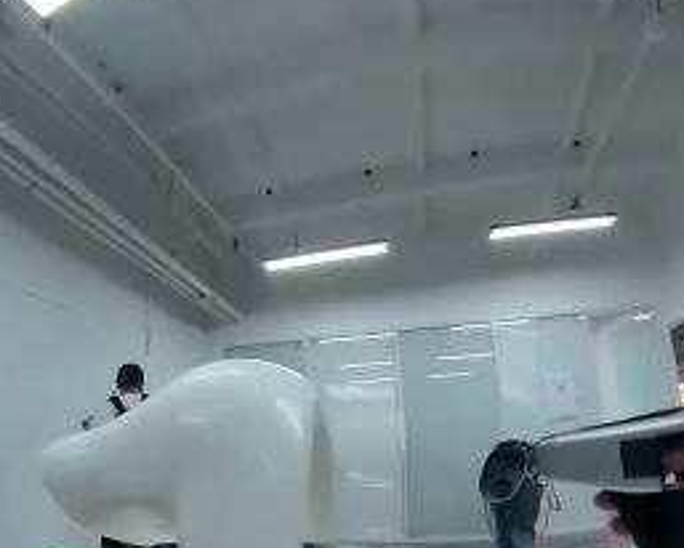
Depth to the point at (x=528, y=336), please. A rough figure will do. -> 16 feet
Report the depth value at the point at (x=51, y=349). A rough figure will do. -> 8 feet
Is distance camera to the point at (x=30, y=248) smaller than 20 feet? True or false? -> True
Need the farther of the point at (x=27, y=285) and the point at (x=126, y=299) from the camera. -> The point at (x=126, y=299)
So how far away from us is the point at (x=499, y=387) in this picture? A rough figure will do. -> 15 feet
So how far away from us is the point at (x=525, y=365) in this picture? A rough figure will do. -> 15 feet
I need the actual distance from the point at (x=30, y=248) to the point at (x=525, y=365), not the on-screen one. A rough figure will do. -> 17 feet
